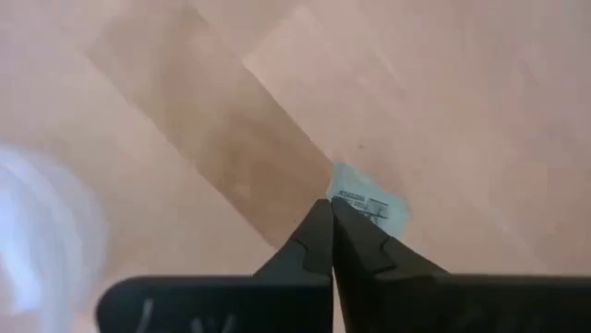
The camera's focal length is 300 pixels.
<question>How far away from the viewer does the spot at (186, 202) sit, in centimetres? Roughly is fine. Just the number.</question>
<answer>14</answer>
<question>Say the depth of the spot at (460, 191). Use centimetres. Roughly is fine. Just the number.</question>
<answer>15</answer>
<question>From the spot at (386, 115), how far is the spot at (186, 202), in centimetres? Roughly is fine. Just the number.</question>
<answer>10</answer>
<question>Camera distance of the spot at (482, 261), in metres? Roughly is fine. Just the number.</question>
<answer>0.15</answer>
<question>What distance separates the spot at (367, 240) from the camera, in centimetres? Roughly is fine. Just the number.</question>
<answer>7</answer>
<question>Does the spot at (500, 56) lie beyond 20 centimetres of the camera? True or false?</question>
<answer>False</answer>
